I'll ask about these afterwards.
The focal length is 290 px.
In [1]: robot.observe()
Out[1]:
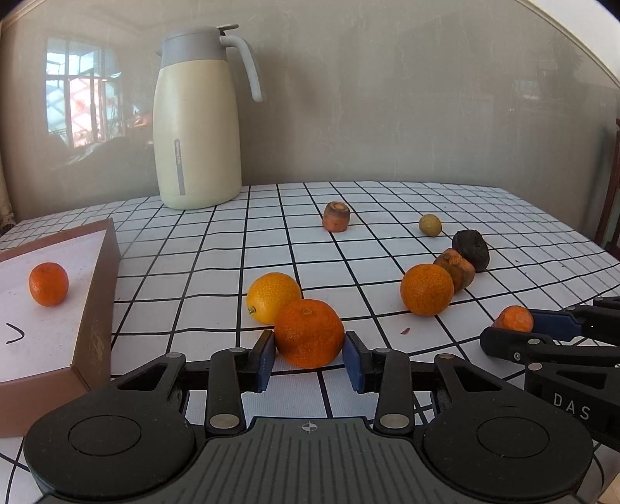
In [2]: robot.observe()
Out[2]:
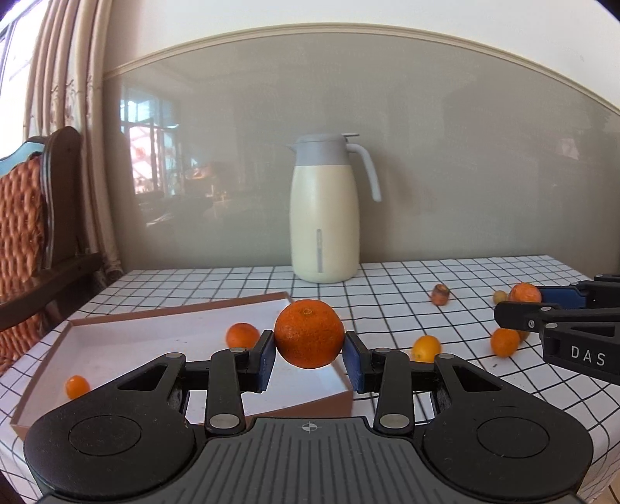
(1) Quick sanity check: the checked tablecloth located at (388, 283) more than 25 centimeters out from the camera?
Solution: Yep.
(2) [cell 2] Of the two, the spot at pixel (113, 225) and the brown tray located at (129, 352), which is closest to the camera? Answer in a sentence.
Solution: Comparing the spot at pixel (113, 225) with the brown tray located at (129, 352), the nearer to the camera is the brown tray located at (129, 352).
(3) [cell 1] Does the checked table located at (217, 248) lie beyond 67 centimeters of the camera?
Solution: Nope.
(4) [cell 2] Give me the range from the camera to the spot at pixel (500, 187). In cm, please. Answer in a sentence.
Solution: The camera is separated from the spot at pixel (500, 187) by 60.0 centimeters.
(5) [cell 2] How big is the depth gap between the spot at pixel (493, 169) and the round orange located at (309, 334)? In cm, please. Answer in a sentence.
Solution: Along the optical axis, the spot at pixel (493, 169) is offset behind the round orange located at (309, 334) by 45.2 centimeters.
